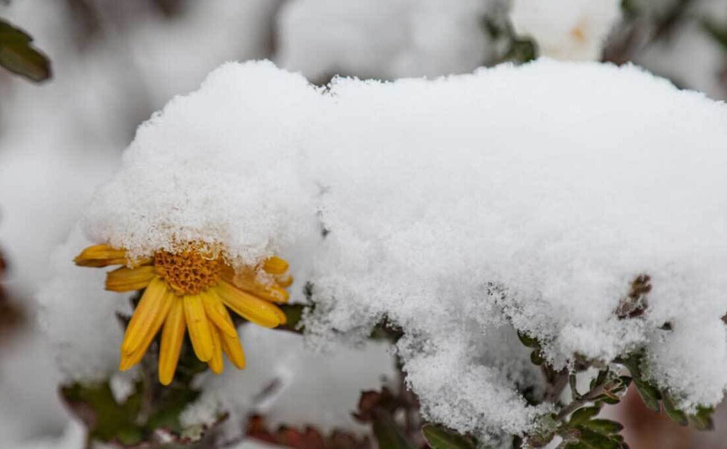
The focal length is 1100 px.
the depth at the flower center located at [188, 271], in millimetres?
234
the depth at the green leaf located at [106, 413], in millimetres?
285
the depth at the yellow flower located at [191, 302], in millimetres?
235
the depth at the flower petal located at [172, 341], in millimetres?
232
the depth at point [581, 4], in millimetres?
309
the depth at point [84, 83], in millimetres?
406
